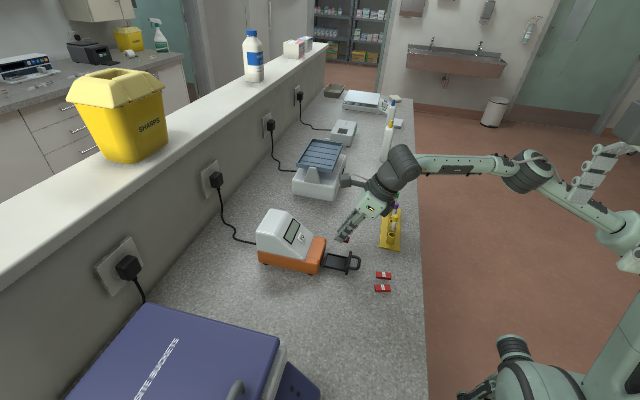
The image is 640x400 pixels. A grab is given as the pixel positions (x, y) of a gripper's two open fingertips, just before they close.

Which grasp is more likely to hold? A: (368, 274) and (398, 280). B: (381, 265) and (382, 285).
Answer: A

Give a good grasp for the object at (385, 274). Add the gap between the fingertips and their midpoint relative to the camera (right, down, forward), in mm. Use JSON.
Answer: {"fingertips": [[369, 273], [397, 277]], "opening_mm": 73, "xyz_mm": [162, 192, 750]}

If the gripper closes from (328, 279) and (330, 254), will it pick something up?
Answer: No

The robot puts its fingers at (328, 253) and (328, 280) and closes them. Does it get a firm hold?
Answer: No

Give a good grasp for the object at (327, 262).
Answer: [[339, 278], [341, 253]]

